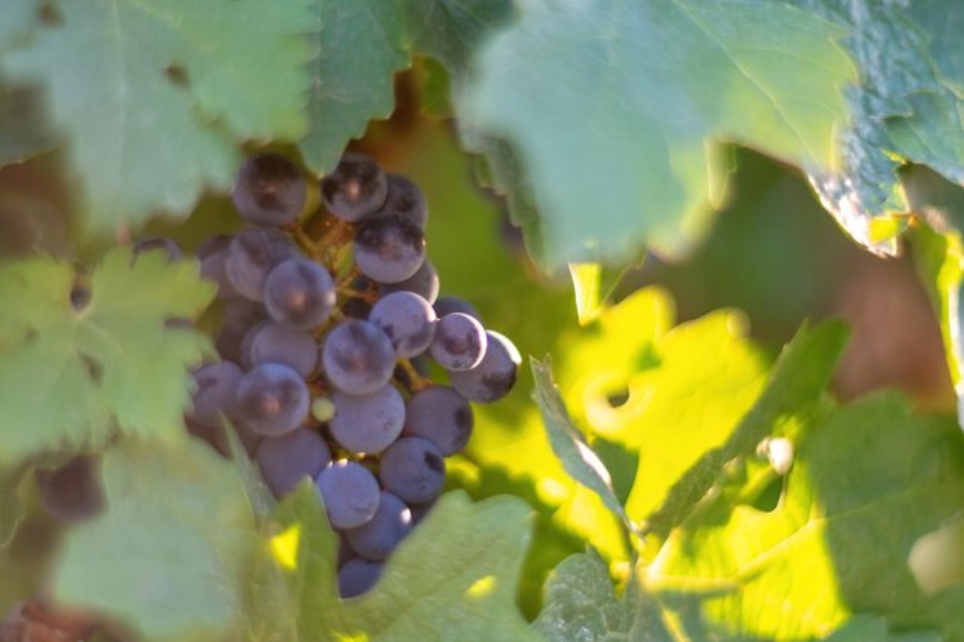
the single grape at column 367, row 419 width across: 1.6 cm
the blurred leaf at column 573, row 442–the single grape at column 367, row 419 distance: 4.2 cm
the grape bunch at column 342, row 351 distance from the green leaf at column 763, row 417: 10.6 cm
